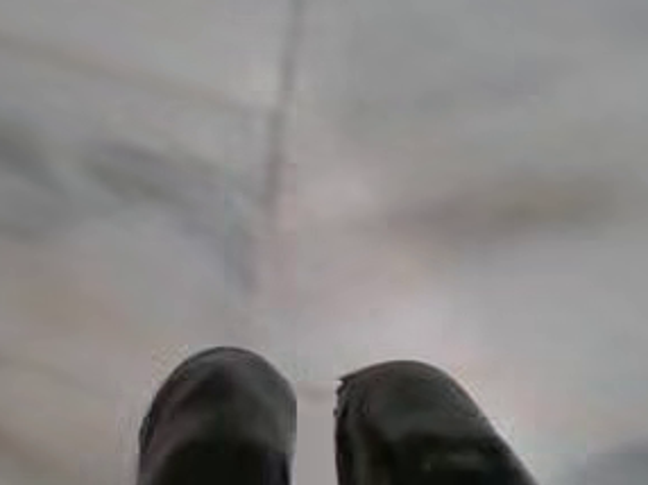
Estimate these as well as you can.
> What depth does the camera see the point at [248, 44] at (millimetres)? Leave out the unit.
668
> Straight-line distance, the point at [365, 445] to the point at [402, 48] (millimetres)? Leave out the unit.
610
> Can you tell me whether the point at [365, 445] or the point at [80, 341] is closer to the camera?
point at [365, 445]
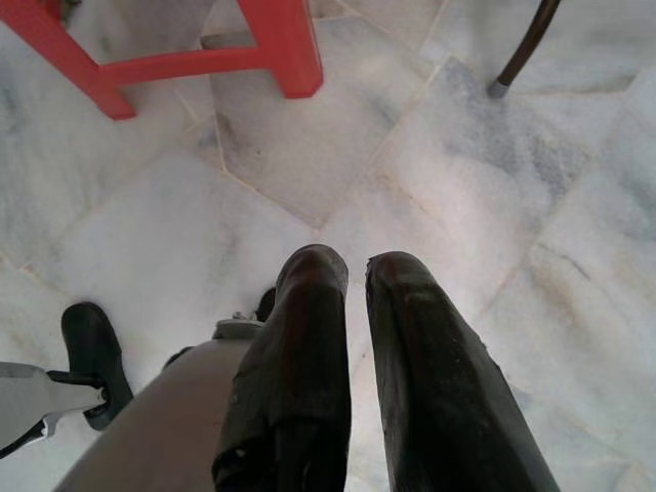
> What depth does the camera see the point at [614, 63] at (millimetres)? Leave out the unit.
625
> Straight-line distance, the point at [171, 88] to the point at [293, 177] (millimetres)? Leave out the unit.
233
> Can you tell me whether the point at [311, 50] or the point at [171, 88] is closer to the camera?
point at [311, 50]
